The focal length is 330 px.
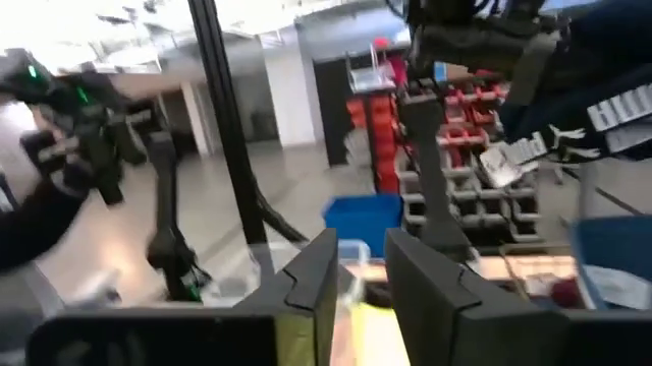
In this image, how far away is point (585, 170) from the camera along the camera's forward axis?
7.014 ft

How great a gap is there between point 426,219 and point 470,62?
303 millimetres

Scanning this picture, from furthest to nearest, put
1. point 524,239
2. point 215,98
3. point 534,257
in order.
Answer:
point 524,239, point 534,257, point 215,98

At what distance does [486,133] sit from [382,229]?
3.061 feet

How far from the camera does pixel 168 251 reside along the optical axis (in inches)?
29.50

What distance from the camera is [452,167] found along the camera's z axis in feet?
7.179

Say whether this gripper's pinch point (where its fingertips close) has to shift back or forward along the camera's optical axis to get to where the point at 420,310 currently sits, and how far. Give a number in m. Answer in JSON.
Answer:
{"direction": "back", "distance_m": 0.034}

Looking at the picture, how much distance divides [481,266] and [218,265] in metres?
2.497

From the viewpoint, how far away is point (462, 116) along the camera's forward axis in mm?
2061

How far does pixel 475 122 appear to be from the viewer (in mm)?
2025

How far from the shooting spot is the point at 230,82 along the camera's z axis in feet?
1.967

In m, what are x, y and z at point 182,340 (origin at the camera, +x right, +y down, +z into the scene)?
(-0.016, 0.017, 0.035)

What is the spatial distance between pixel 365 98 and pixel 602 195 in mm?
2303

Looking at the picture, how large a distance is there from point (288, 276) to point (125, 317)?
39 millimetres

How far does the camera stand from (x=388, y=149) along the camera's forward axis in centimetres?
260.8

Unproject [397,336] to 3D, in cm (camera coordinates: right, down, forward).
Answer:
(11.1, 23.6, 51.1)

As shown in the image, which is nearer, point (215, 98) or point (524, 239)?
point (215, 98)

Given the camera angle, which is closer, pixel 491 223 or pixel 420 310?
pixel 420 310

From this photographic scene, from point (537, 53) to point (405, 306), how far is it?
0.295 meters

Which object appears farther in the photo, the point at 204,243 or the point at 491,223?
the point at 204,243

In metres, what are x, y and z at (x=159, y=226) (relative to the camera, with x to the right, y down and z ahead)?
(-0.383, 0.095, 0.751)

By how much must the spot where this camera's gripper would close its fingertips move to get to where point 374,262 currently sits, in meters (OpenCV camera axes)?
(0.109, 0.177, 0.712)

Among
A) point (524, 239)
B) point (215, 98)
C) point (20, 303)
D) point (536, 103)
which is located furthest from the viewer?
point (524, 239)

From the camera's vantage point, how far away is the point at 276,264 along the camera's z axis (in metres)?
0.671

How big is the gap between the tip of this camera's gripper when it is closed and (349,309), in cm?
38.9

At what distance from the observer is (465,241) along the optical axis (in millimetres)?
580

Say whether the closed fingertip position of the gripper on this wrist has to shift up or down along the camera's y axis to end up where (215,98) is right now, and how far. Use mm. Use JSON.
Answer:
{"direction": "up", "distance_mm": 176}
